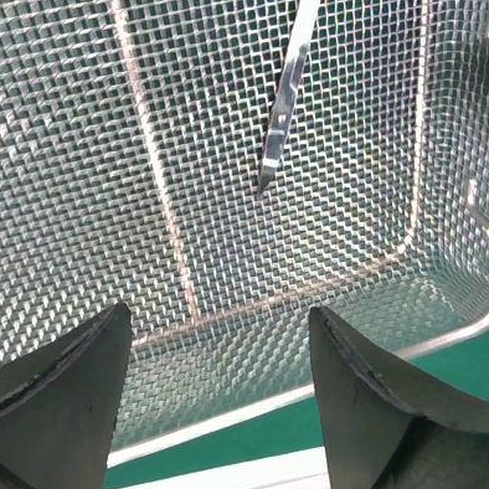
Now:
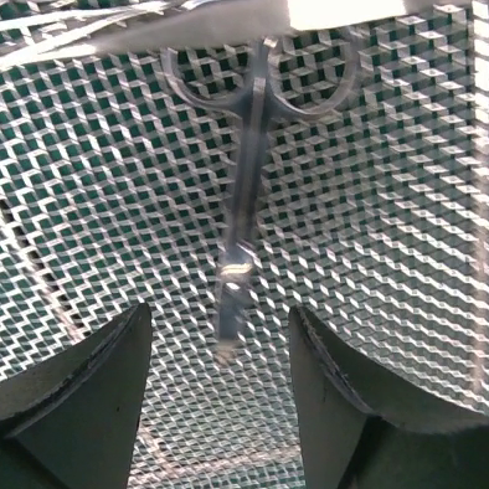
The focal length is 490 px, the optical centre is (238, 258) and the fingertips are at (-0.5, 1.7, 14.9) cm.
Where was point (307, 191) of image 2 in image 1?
[331, 49]
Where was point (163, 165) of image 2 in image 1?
[251, 21]
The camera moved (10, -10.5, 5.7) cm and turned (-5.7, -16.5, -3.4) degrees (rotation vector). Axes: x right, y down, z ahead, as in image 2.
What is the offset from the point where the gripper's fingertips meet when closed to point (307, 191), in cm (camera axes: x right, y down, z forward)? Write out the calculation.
In image 1: (331, 49)
Lens distortion: small
Without the rotation = (331, 49) rotated by (5.7, 16.5, 3.4) degrees = (517, -28)
Parallax in y = -28 - 191 = -219 px
Pixels from centre = -28 - 258 = -286 px
Depth = (focal length · move down - pixels from centre · move ahead) / parallax = (490 · (-10.5) - (-286) · 5.7) / (-219) = (-5145 - (-1630.2)) / (-219) = -3514.8 / (-219) = 16.0 cm
Right of the camera = (x - centre x) · depth / focal length = (307 - 238) · 16.0 / 490 = 2.3 cm
Down from the camera = (y - centre y) · depth / focal length = (191 - 258) · 16.0 / 490 = -2.2 cm
Offset = (right, down, depth) - fingertips = (2.3, -2.2, 16.0) - (-0.5, 1.7, 14.9) = (2.8, -3.9, 1.1) cm
Between the fingers? no
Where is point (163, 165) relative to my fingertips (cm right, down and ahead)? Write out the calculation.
In image 1: (251, 21)
Lens distortion: small
Without the rotation = (251, 21) rotated by (5.7, 16.5, 3.4) degrees = (420, -53)
Parallax in x = 420 - 163 = 257 px
Pixels from centre = 420 - 238 = 182 px
Depth = (focal length · move right - pixels from centre · move ahead) / parallax = (490 · 10 - 182 · 5.7) / 257 = (4900 - 1037.4) / 257 = 3862.6 / 257 = 15.0 cm
Right of the camera = (x - centre x) · depth / focal length = (163 - 238) · 15.0 / 490 = -2.3 cm
Down from the camera = (y - centre y) · depth / focal length = (165 - 258) · 15.0 / 490 = -2.8 cm
Offset = (right, down, depth) - fingertips = (-2.3, -2.8, 15.0) - (-0.5, 1.7, 14.9) = (-1.8, -4.5, 0.1) cm
Between the fingers? no
